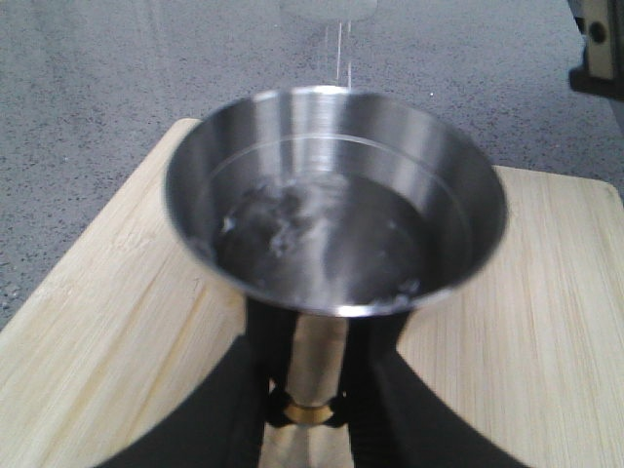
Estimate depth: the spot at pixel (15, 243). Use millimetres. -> The spot at pixel (15, 243) sits about 257 mm away.
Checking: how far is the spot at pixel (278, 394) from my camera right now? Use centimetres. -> It's about 10 cm away.
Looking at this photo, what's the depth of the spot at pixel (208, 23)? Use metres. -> I'd say 0.49 m.
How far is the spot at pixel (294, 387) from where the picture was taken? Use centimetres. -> Maybe 9 cm.
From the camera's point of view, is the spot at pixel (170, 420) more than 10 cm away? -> No.
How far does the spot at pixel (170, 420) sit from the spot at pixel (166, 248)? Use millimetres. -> 172 mm or so.
